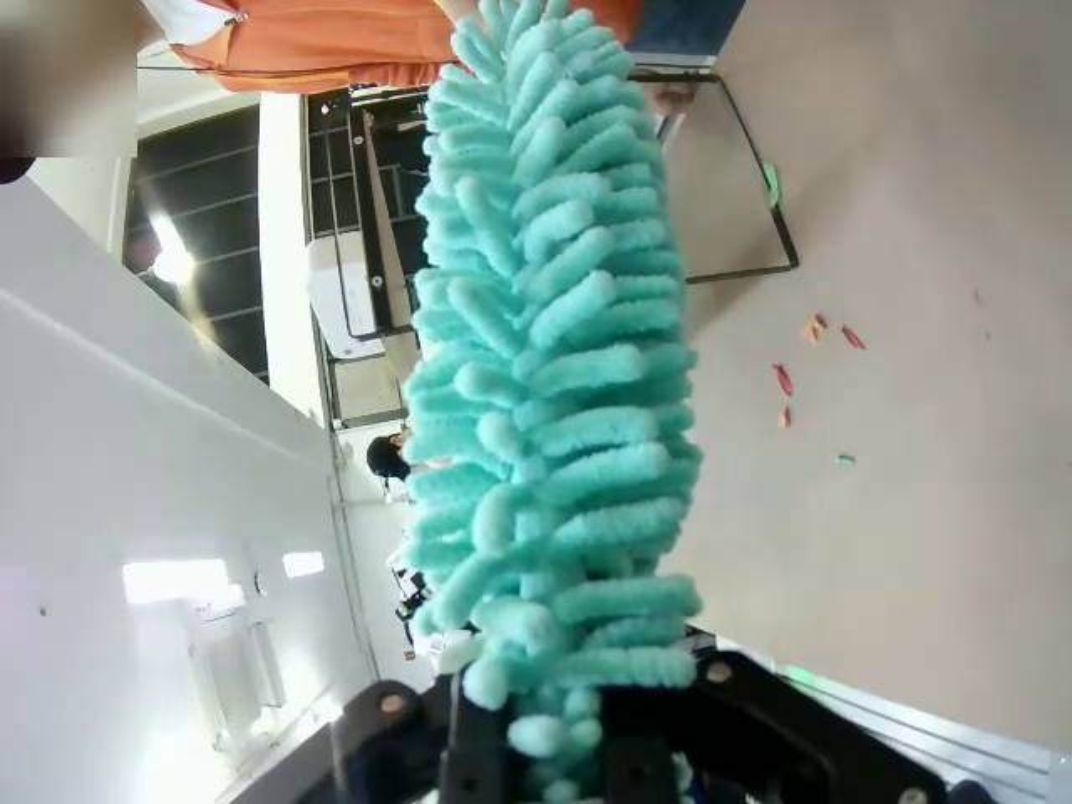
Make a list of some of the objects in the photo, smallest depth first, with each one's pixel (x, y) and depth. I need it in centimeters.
- white ceiling light: [144, 583]; 209.4 cm
- white ceiling light: [297, 565]; 397.3 cm
- white ceiling light: [173, 263]; 447.4 cm

